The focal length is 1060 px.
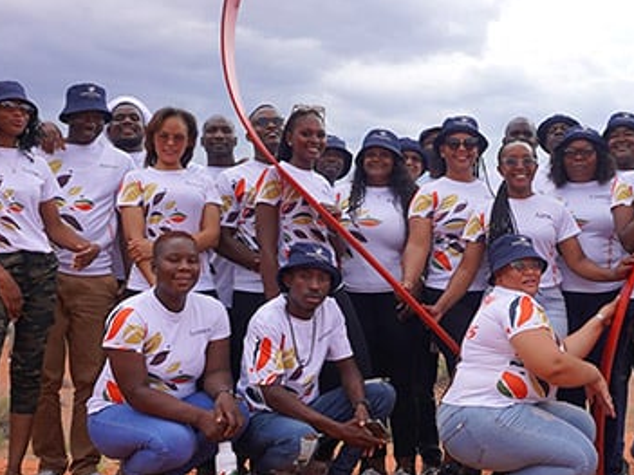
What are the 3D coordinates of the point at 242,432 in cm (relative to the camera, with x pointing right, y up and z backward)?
(-38, -101, -563)

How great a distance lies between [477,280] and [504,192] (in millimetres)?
525

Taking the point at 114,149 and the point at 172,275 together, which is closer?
the point at 172,275

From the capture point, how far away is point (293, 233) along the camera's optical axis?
600 centimetres

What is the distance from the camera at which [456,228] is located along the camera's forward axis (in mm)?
5769

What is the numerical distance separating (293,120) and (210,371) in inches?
57.5

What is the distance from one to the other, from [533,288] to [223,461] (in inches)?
69.3

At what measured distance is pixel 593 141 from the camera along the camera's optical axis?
5.97 metres

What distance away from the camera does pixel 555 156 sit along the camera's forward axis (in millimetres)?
6242

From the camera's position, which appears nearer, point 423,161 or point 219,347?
point 219,347

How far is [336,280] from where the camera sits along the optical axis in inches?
223

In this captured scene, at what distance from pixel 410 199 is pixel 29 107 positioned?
2166 millimetres

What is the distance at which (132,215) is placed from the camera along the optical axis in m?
6.09

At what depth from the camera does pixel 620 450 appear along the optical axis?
5824 millimetres

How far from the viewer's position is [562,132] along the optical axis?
6559 millimetres

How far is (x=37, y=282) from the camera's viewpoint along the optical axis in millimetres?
5856

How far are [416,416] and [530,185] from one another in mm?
1519

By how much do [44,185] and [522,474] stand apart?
302 cm

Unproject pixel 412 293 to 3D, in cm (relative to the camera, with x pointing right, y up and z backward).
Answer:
(53, -31, -578)

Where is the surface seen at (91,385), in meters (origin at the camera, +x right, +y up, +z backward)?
(-1.30, -0.86, -6.39)

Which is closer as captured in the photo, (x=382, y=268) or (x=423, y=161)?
(x=382, y=268)
